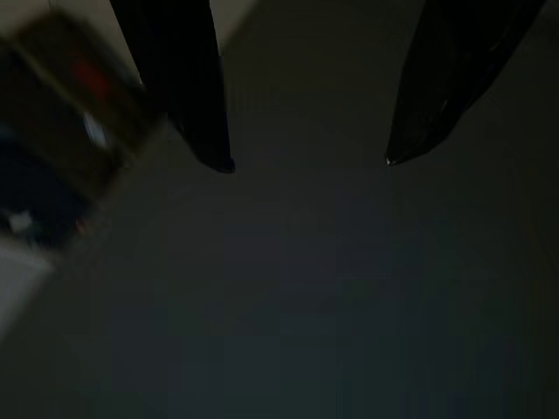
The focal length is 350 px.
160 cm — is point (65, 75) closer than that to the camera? yes
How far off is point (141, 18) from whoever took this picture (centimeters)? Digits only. 6.1
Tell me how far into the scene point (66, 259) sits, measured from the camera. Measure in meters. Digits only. 0.207
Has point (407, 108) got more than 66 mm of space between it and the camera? yes
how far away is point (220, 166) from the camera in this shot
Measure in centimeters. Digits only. 10.2
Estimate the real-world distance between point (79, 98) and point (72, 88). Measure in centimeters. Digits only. 2.8
